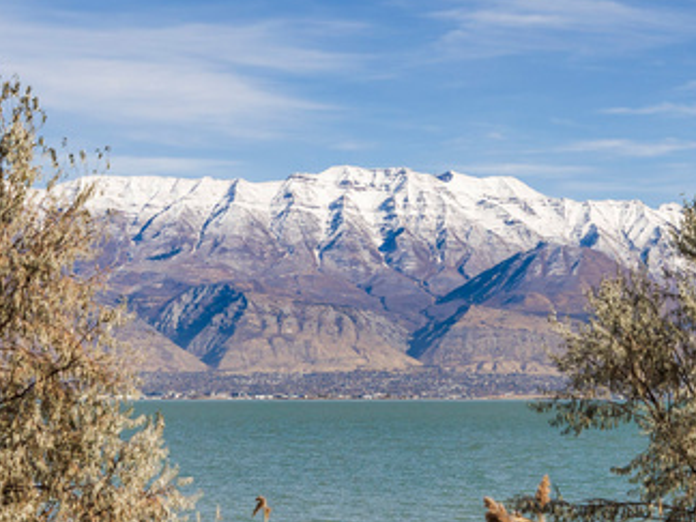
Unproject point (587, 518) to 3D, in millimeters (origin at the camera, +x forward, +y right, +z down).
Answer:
(20489, 4796, 5163)

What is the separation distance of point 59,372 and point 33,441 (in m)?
1.40

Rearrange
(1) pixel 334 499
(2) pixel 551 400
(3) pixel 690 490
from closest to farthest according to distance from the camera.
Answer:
(3) pixel 690 490
(2) pixel 551 400
(1) pixel 334 499

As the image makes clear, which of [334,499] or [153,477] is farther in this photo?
[334,499]

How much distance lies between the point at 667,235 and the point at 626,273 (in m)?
1.58

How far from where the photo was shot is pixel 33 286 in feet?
63.0

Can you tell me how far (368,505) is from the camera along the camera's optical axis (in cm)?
6984

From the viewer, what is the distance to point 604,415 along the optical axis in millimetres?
20618

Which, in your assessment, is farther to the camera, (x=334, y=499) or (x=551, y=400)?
(x=334, y=499)

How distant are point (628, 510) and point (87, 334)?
11006 mm

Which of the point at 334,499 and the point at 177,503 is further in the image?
the point at 334,499

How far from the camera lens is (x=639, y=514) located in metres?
19.9

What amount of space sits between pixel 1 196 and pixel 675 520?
13.8 meters

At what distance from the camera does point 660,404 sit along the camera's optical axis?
64.1 ft

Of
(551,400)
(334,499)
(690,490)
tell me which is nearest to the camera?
(690,490)

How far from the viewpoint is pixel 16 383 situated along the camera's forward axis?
64.0 feet

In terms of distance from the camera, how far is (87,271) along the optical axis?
20421 mm

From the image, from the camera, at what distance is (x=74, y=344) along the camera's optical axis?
63.8ft

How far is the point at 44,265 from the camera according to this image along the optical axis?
19086 millimetres

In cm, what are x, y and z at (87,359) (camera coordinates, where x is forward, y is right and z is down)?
(1951, -481, 183)

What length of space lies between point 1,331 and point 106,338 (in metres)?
1.86

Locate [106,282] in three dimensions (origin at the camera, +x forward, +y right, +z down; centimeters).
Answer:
(2016, -460, 42)

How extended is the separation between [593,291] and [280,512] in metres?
48.6
